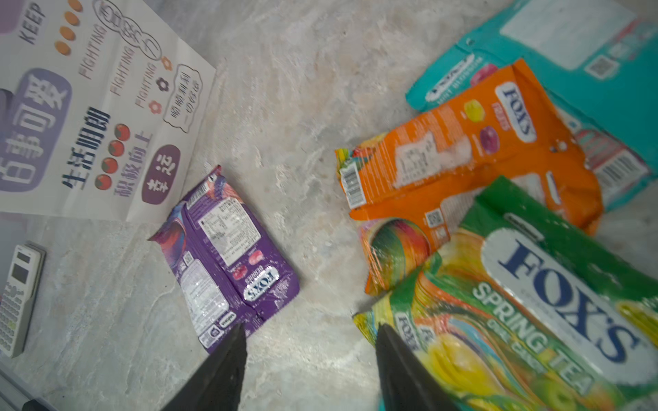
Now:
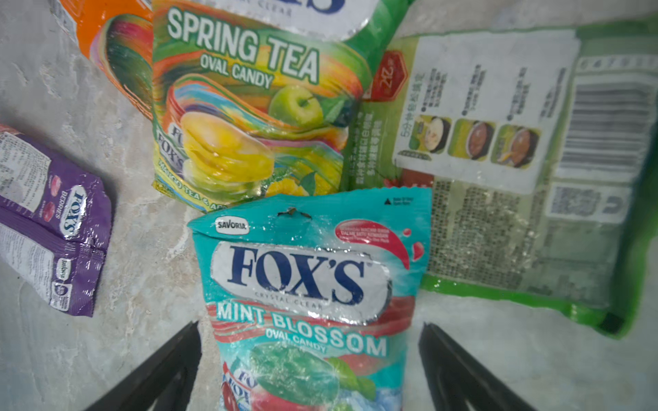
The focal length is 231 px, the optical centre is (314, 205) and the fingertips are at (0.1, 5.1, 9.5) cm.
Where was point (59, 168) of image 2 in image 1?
[264, 246]
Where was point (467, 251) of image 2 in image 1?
out of view
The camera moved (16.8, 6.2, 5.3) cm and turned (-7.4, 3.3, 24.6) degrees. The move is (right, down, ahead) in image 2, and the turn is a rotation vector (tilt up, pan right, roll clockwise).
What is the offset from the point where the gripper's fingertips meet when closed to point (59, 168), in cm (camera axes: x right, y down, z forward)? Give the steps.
Match in image 1: (264, 246)
Lens distortion: small
Without the rotation = (264, 246) rotated by (7.4, -3.3, -24.6) degrees = (267, 237)
Disparity in x = 267 − 59 = 208 px
Pixels from centre = 267 − 314 = -47 px
Depth = (focal length × move right − pixels from centre × move ahead) ÷ disparity = (231 × 16.8 − (-47) × 5.3) ÷ 208 = (3880.8 − (-249.1)) ÷ 208 = 4129.9 ÷ 208 = 19.9 cm
Right of the camera ≈ -22.1 cm
Down from the camera ≈ -3.0 cm
Offset = (right, down, depth) − fingertips = (-22.1, -3.0, 19.9) − (0.1, 5.1, 9.5) = (-22.2, -8.1, 10.4) cm
Between the fingers? no
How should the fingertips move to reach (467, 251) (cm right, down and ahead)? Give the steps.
Match in image 1: out of view, so can't triangulate
Depth ≈ 11.9 cm
Right of the camera ≈ 7.9 cm
Down from the camera ≈ 2.2 cm
Offset = (right, down, depth) − fingertips = (7.9, 2.2, 11.9) − (0.1, 5.1, 9.5) = (7.8, -2.9, 2.4) cm
Between the fingers? no
